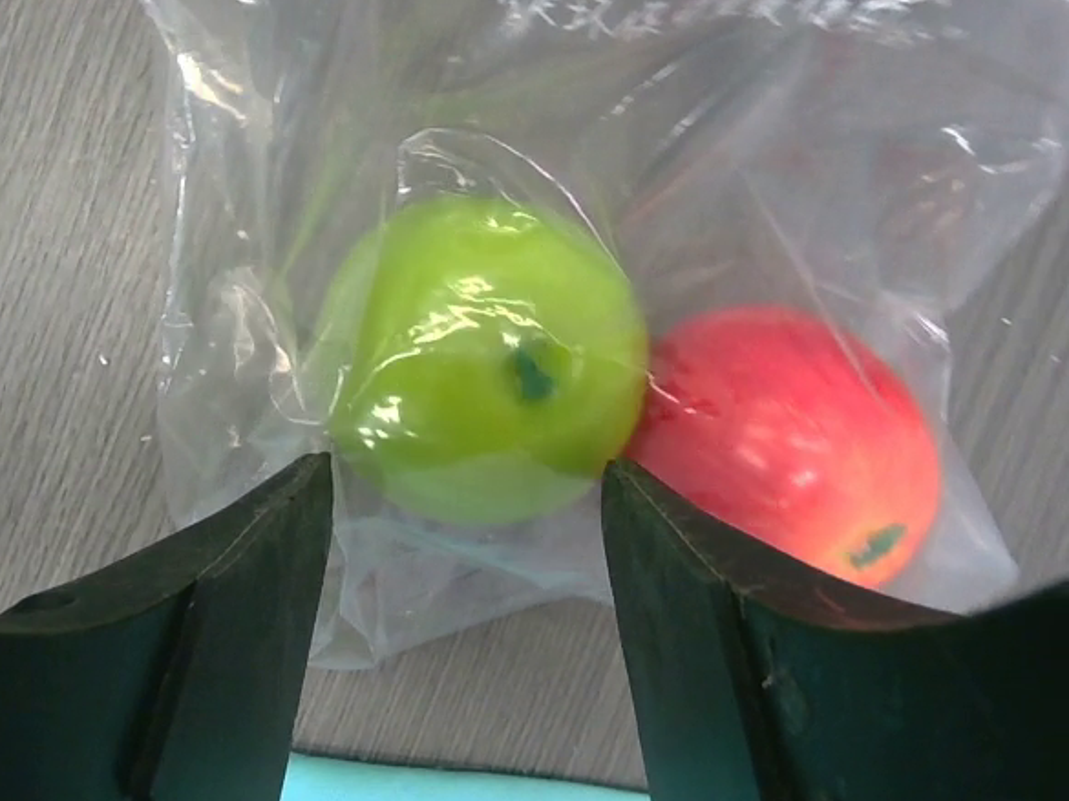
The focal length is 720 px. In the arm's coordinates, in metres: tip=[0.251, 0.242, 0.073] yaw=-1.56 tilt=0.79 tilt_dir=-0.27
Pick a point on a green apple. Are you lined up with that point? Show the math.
Green apple: pixel (490, 381)
Where the gripper would land if lowered vertically: (463, 471)
Offset right in the picture ~ 0.004 m
Offset up in the picture ~ 0.019 m
Picture right, in the arm's axes = (cos(yaw), sin(yaw)) = (cos(-1.56), sin(-1.56)) = (0.011, -1.000)
Picture up, in the arm's axes = (-sin(yaw), cos(yaw)) = (1.000, 0.011)
Move = offset right * picture right + offset up * picture up = 0.004 * (0.011, -1.000) + 0.019 * (1.000, 0.011) = (0.019, -0.004) m
Target = tip + move = (0.251, 0.242) + (0.019, -0.004) = (0.270, 0.238) m
Distance to move = sqrt(0.019**2 + (-0.004)**2) = 0.019 m
Lined up (within 0.02 m)? 0.019 < 0.02, so yes
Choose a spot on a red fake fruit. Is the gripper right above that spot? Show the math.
Red fake fruit: pixel (779, 423)
Where the gripper would land if lowered vertically: (463, 471)
Offset right in the picture ~ 0.070 m
Offset up in the picture ~ 0.008 m
Picture right, in the arm's axes = (cos(yaw), sin(yaw)) = (cos(-1.56), sin(-1.56)) = (0.011, -1.000)
Picture up, in the arm's axes = (-sin(yaw), cos(yaw)) = (1.000, 0.011)
Move = offset right * picture right + offset up * picture up = 0.070 * (0.011, -1.000) + 0.008 * (1.000, 0.011) = (0.009, -0.070) m
Target = tip + move = (0.251, 0.242) + (0.009, -0.070) = (0.260, 0.172) m
Distance to move = sqrt(0.009**2 + (-0.070)**2) = 0.071 m
Lined up (within 0.02 m)? 0.071 >= 0.02, so no
